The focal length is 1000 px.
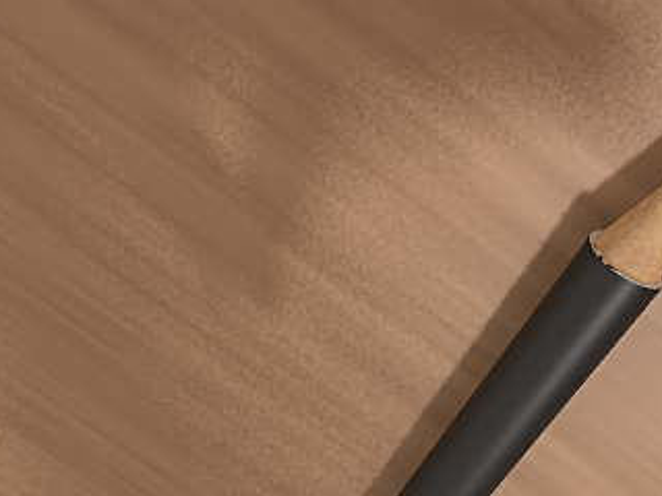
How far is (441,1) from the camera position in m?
0.15

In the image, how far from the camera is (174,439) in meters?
0.21

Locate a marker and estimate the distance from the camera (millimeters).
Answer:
(507, 412), 169 millimeters

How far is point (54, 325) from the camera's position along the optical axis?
0.20 metres

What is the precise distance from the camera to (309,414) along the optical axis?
196 millimetres

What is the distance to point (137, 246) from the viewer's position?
0.18m
